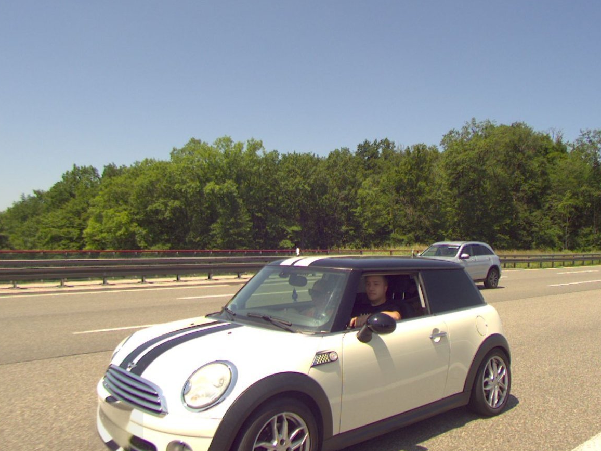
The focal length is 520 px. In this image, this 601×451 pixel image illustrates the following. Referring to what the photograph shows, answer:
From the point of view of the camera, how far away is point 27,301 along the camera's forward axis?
524 inches

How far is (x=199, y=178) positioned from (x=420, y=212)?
109ft

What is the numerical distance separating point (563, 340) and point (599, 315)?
12.4 feet

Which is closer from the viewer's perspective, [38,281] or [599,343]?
[599,343]

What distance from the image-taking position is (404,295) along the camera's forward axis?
4.57m

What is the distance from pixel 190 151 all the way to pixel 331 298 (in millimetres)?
67056

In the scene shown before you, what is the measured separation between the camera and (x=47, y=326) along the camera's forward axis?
30.5 feet

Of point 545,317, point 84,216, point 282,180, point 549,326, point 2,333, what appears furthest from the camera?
point 84,216

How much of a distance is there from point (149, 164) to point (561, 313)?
220ft

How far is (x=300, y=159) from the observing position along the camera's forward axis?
72221mm

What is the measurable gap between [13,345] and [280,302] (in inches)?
205

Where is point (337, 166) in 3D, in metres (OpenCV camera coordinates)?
(5.65, -8.70, 79.95)

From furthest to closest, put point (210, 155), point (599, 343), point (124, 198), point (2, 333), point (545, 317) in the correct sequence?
point (124, 198), point (210, 155), point (545, 317), point (2, 333), point (599, 343)

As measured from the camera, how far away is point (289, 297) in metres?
4.76

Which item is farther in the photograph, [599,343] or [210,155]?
[210,155]

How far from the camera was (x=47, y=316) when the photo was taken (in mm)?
10544

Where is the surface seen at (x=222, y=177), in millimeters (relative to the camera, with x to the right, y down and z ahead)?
(-10374, -6131, 68490)

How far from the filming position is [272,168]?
71.8 meters

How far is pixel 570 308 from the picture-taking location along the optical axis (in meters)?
12.5

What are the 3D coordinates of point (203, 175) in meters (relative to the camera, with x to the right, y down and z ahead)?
(-12.58, -6.25, 66.67)

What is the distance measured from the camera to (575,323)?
9907 millimetres

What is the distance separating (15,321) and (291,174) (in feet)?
196

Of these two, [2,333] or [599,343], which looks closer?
[599,343]
